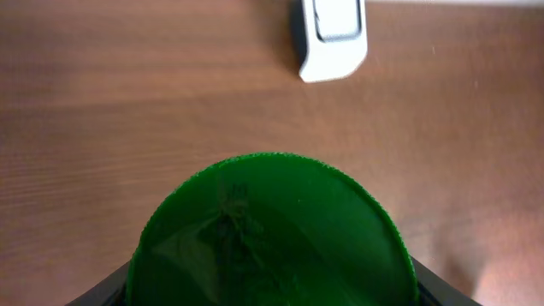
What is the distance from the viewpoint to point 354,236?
67 millimetres

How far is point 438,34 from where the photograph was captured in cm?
51.9

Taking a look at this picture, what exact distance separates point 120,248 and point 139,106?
0.167 meters

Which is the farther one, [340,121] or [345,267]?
[340,121]

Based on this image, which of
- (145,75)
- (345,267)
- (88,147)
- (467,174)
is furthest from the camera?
(467,174)

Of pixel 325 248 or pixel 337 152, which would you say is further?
pixel 337 152

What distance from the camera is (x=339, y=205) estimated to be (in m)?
0.068

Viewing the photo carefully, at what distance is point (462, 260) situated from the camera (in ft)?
1.461

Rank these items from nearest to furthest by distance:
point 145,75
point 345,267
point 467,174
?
point 345,267 < point 145,75 < point 467,174

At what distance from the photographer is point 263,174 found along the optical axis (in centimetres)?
7.1

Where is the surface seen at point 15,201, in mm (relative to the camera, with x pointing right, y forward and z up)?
(-270, 290, -51)

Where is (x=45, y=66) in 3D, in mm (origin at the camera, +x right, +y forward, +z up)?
(-263, 320, 100)

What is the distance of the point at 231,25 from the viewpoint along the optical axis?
0.397 metres

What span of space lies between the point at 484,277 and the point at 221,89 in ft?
1.692

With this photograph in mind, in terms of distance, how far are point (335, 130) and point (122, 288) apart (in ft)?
1.258

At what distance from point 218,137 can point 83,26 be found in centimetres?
21.3

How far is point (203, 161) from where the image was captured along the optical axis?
354 mm

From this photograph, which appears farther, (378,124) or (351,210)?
(378,124)

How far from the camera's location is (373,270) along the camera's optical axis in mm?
66

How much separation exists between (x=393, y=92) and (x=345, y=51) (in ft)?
0.465

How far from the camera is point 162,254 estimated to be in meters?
0.065

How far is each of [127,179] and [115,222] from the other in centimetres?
5.0

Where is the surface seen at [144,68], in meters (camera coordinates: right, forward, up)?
(-0.163, 0.352, 0.108)
